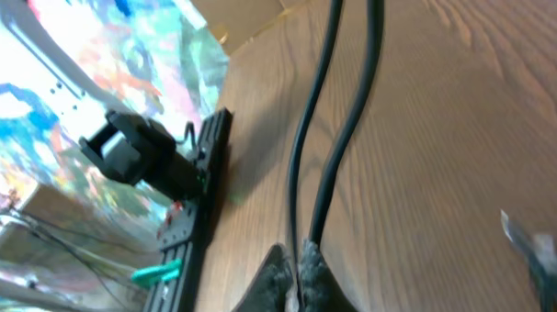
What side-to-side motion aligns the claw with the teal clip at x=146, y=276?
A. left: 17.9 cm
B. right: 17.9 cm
A. left: 17.9 cm
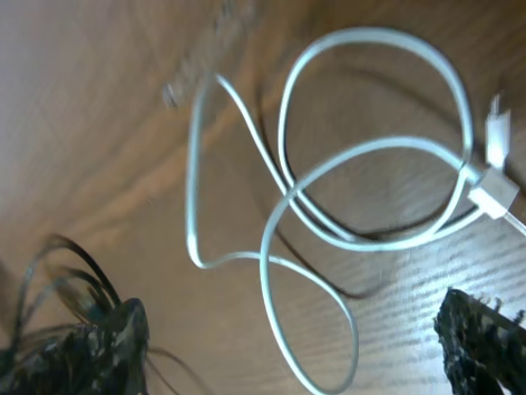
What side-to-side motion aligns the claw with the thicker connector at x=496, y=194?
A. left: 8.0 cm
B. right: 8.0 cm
B. right: 8.0 cm
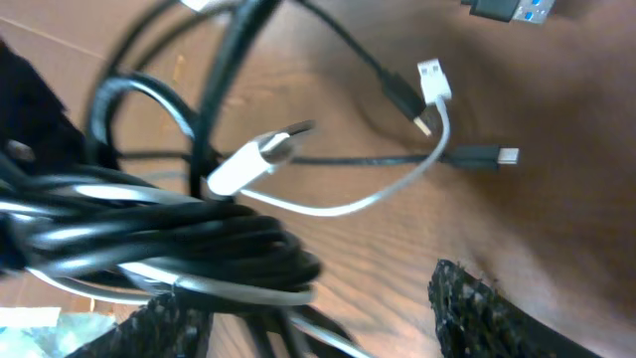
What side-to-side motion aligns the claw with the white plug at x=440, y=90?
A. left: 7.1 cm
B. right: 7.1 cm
B. right: 7.1 cm
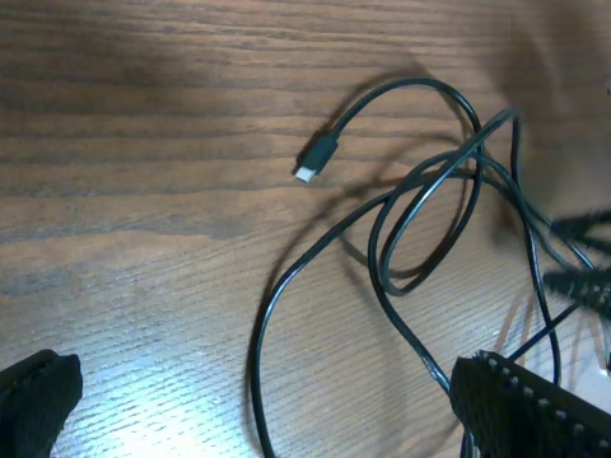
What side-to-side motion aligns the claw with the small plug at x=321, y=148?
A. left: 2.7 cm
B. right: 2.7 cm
B. right: 2.7 cm
